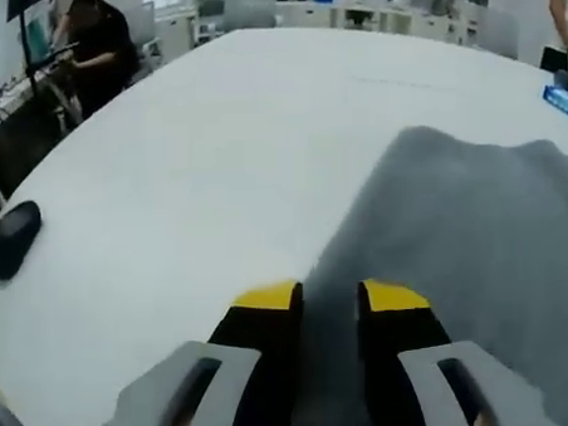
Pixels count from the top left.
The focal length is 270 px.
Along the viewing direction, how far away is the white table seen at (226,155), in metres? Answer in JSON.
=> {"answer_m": 0.257}
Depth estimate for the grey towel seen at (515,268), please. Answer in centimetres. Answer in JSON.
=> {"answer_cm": 13.6}
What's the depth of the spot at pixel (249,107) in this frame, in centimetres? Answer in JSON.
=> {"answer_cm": 33.2}
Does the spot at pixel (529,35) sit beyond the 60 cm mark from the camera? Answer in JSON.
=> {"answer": true}
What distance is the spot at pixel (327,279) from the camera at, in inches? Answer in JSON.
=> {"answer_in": 6.1}
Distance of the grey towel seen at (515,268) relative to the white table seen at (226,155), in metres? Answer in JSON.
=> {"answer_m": 0.272}
